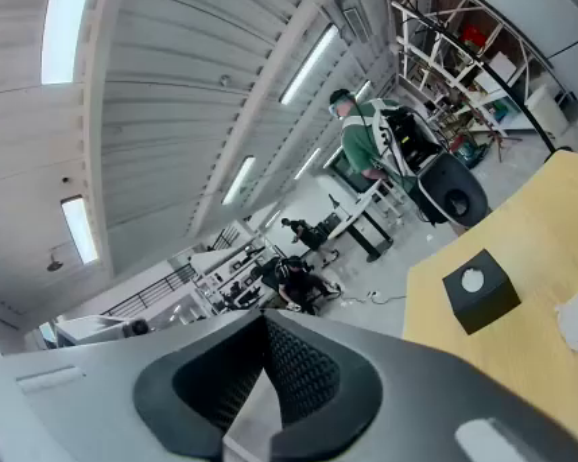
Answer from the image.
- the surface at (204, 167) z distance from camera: 9.4 feet
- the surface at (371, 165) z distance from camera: 4.0 feet
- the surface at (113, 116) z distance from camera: 4.0 feet
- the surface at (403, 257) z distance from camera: 8.1 feet
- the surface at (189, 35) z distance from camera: 3.7 feet
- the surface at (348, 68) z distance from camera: 11.5 feet
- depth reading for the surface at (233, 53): 5.2 feet
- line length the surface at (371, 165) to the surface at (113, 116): 6.9 feet
